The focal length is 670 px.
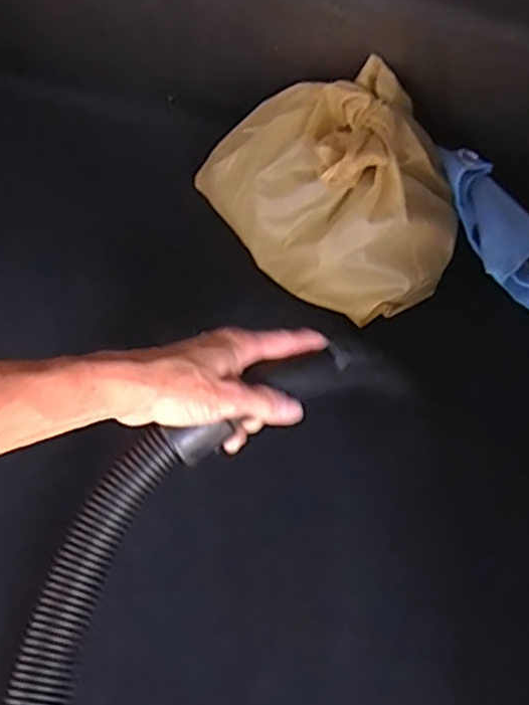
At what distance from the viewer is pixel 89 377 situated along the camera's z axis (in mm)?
418

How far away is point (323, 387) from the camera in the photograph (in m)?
0.515

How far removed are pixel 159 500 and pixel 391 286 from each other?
0.966 feet

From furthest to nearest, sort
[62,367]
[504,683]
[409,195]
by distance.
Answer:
1. [409,195]
2. [504,683]
3. [62,367]

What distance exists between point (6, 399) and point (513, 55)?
0.534m

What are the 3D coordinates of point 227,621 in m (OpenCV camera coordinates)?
(-0.028, 0.206, 0.500)

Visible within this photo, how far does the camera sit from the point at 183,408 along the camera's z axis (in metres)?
0.445

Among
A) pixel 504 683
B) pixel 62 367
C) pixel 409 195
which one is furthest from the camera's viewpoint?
pixel 409 195

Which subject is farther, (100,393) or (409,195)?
(409,195)

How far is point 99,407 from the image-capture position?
0.427m

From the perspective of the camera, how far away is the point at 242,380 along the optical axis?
0.478 metres

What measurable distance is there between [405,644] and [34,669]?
10.54 inches

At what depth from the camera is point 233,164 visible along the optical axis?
0.688 meters

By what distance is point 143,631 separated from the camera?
48.8cm

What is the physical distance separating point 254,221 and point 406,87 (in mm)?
203

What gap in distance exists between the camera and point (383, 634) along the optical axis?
50.1 centimetres

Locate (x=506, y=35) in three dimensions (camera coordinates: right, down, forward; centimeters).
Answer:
(21.9, -28.5, 61.2)

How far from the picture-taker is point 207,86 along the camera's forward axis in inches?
32.05

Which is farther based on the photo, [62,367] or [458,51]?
[458,51]

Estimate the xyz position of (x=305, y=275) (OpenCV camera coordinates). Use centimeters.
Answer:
(3.9, -7.3, 64.4)

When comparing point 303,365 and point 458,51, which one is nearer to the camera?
point 303,365

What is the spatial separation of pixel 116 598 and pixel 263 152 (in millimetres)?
427

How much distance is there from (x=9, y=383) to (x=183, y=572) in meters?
0.208
